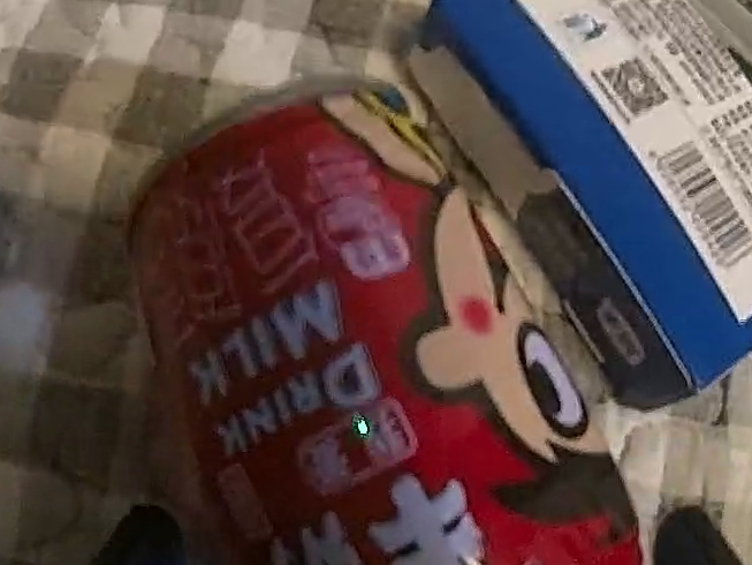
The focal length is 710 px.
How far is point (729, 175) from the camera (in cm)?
12.7
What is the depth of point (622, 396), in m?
0.136
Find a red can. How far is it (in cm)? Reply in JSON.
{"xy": [408, 474], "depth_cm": 7.8}
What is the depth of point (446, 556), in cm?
7.7
